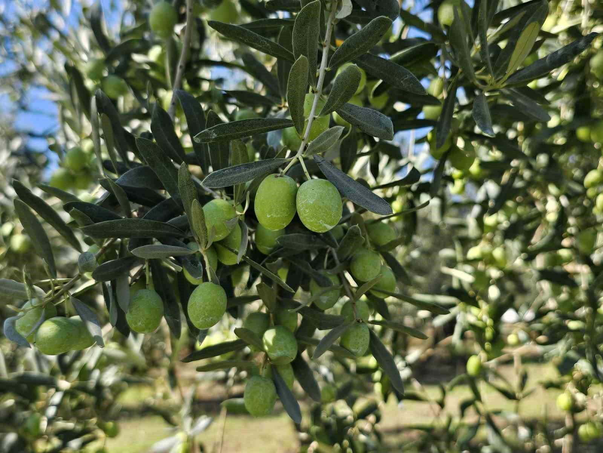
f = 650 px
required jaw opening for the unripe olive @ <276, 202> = 1.8 cm
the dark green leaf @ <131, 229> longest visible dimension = 5.0 cm
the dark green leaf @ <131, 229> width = 0.9 cm
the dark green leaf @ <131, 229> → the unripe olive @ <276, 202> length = 7.9 cm
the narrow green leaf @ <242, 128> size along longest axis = 4.6 cm
